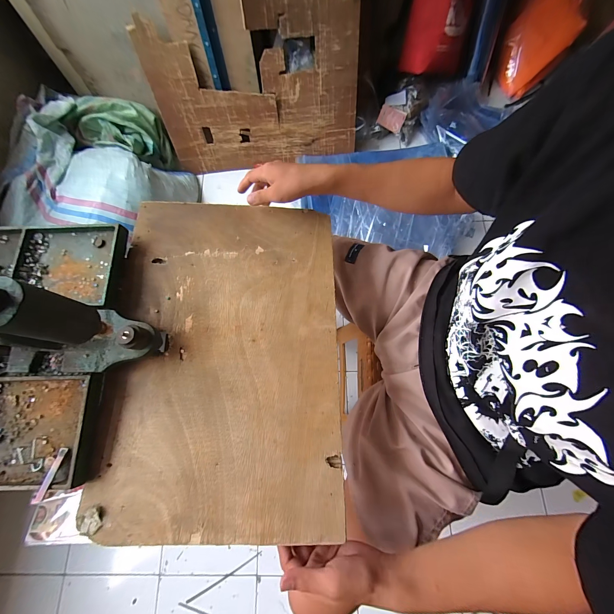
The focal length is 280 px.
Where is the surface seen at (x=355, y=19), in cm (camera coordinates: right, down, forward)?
(18.1, -107.9, 103.4)

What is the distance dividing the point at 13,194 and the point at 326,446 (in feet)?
4.684

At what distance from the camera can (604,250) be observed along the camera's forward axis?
0.189 metres

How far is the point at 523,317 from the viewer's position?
0.281 metres

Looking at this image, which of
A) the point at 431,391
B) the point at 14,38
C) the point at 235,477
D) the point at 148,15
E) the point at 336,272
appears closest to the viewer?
the point at 235,477

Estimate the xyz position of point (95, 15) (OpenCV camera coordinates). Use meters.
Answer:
(-0.761, -1.047, 0.992)

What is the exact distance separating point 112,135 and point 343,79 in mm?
999

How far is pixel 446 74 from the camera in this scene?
4.566ft

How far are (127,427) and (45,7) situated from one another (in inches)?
61.01

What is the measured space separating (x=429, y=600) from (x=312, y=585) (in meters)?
0.131

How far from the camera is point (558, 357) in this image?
247mm

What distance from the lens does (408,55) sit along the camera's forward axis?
1.340 meters

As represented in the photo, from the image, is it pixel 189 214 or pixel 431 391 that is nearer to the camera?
pixel 431 391

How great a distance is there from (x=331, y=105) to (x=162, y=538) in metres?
1.481

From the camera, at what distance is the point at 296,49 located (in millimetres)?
1078

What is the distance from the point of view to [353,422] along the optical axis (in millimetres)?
527

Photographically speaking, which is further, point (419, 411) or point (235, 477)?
point (419, 411)

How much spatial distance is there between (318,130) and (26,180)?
3.820 ft

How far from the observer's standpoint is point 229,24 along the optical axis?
3.205 ft

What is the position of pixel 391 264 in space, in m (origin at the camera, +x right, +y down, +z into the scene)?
(0.153, -0.076, 0.500)

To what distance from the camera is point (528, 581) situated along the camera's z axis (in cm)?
29.9

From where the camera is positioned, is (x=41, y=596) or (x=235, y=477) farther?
(x=41, y=596)

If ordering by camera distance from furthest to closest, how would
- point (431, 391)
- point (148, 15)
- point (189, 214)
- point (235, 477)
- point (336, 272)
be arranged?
point (148, 15) → point (336, 272) → point (189, 214) → point (431, 391) → point (235, 477)
